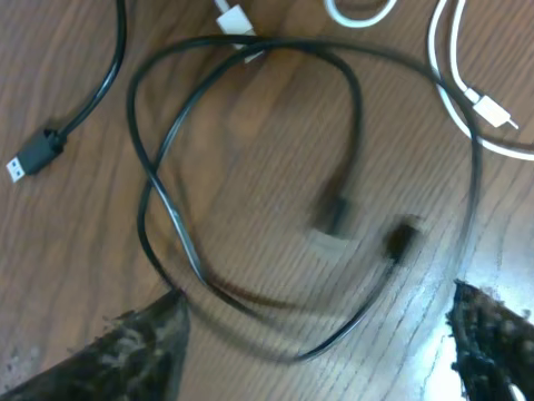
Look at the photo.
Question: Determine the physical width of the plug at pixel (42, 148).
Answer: 1.8 centimeters

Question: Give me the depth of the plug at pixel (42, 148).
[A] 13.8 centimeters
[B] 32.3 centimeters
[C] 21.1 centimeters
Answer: [C]

